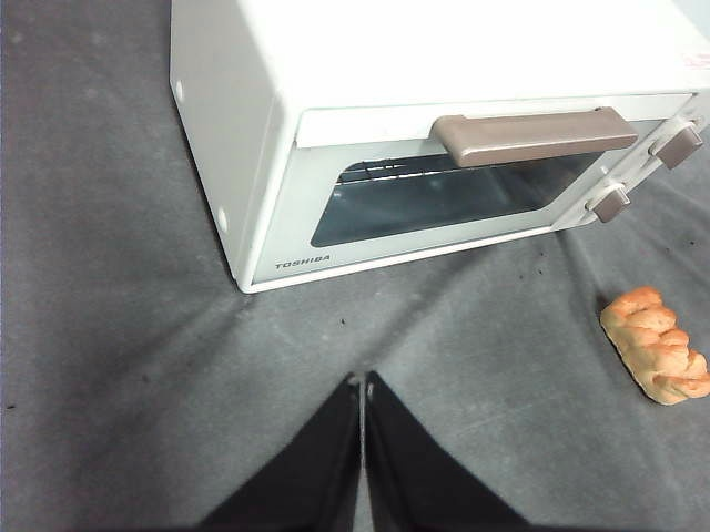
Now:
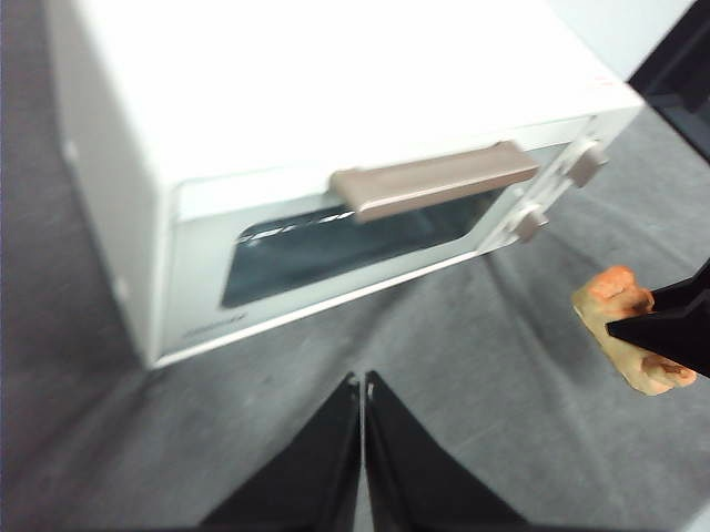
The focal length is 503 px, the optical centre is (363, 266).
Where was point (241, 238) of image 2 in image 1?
[344, 175]
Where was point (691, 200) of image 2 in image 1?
out of view
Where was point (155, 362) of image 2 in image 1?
[248, 288]
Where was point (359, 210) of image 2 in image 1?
[461, 155]
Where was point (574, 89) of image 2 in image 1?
[678, 64]
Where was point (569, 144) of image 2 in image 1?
[665, 121]
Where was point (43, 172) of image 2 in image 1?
[155, 111]
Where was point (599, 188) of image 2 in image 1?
[682, 181]
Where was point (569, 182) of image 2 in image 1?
[659, 162]
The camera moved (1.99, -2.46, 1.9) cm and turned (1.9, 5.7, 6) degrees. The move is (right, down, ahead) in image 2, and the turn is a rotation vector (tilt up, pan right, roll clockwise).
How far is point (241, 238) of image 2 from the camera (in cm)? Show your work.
Match in image 1: (344, 175)
Lens distortion: small
Without the rotation = (344, 175) rotated by (-1.9, -5.7, -6) degrees = (285, 196)
Disparity in x = 285 − 241 = 44 px
Pixels from centre = 285 − 363 = -78 px
Depth = (focal length × move right − pixels from centre × move ahead) / disparity = (503 × 1.99 − (-78) × 1.9) / 44 = (1000.97 − (-148.2)) / 44 = 1149.17 / 44 = 26.1 cm
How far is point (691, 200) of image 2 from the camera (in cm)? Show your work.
Match in image 1: out of view, so can't triangulate
Estimated depth ≈ 77.8 cm
